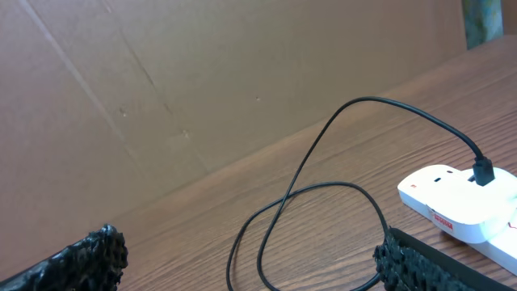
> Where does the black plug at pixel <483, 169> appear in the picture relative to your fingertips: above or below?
above
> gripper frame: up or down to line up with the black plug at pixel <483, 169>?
down
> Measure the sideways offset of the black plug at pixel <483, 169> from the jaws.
right by 19.5 centimetres
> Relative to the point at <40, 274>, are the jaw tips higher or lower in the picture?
higher
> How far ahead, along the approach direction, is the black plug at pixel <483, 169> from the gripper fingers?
12.3 centimetres
